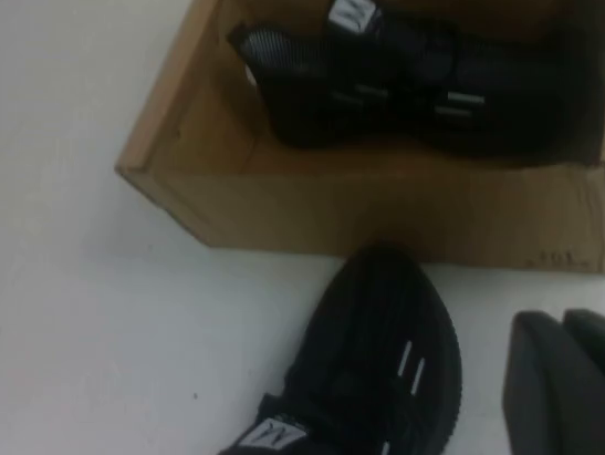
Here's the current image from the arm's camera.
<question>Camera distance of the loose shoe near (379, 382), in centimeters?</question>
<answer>38.1 cm</answer>
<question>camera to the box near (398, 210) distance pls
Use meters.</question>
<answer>0.400 m</answer>
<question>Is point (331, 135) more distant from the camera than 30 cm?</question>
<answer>Yes</answer>
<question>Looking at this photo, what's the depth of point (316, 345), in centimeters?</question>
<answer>41.6 cm</answer>
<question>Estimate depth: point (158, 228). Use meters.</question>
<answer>0.603 m</answer>
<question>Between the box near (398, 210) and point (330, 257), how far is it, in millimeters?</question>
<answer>118 mm</answer>
